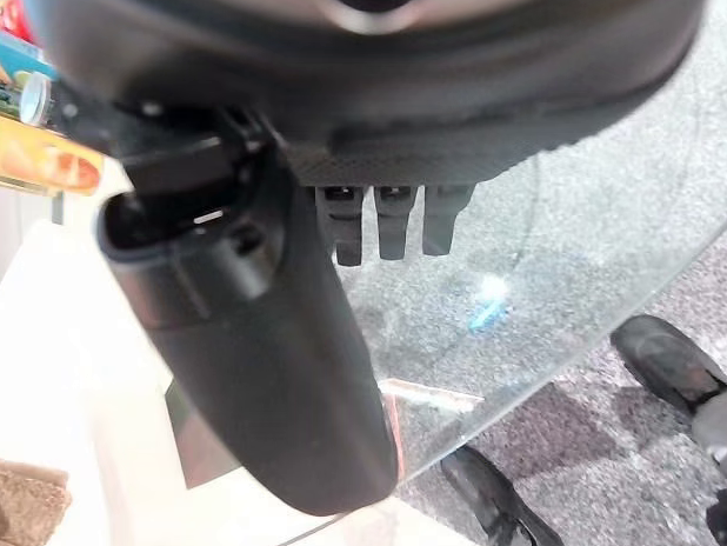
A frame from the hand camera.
depth check: the spot at (533, 490) beyond the spot at (131, 237)? (yes/no) Yes.
Is the spot at (445, 178) nearer the camera than the spot at (521, 199) is? (yes/no) Yes.
What's the distance to the spot at (624, 383) from the camera position? (in cm) 50.5 centimeters.
Distance of the spot at (219, 363) from the lens? (in cm) 6.8 centimeters.
How distant is the spot at (624, 383) from the spot at (131, 237)? (in cm) 62.6 centimeters.
